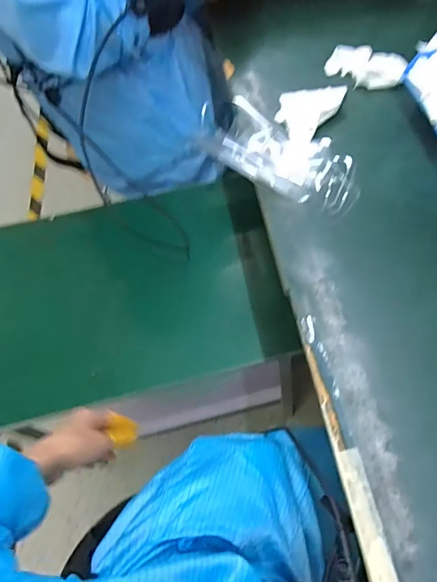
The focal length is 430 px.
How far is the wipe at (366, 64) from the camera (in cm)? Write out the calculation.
Opposite edges: (329, 57), (402, 78)
Physical span ≈ 10.8 cm
Span in pixels = sqrt((402 - 329)^2 + (78 - 57)^2) = 76 px
Depth = focal length * physical span / span in pixels = 430 * 10.8 / 76 = 61.1 cm
